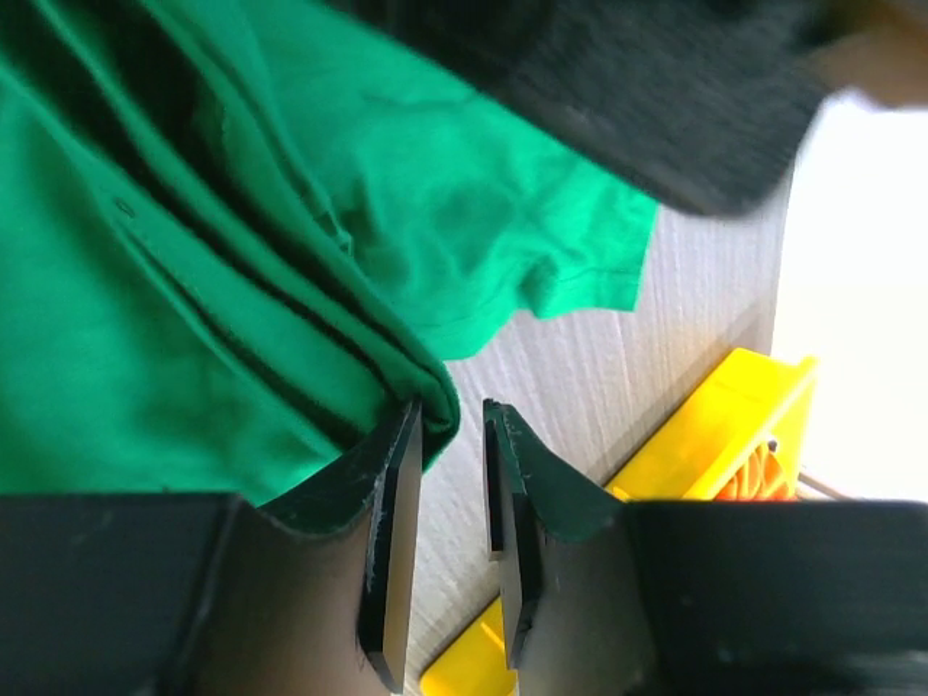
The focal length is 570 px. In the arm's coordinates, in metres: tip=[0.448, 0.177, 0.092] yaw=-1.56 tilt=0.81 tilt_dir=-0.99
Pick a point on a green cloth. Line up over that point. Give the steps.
Green cloth: at (266, 216)
Where the gripper would land: (442, 407)
Error right in the picture ~ -0.024 m
Error up in the picture ~ 0.048 m
Picture right, in the arm's axes = (cos(yaw), sin(yaw)) = (cos(-1.56), sin(-1.56)) = (0.011, -1.000)
Picture up, in the arm's axes = (-sin(yaw), cos(yaw)) = (1.000, 0.011)
Move = error right * picture right + error up * picture up = -0.024 * (0.011, -1.000) + 0.048 * (1.000, 0.011) = (0.048, 0.025) m
New position = tip + move = (0.448, 0.177) + (0.048, 0.025) = (0.496, 0.202) m
Length of the move = sqrt(0.048**2 + 0.025**2) = 0.054 m
Lined up before moving (within 0.02 m)? 0.054 >= 0.02, so no
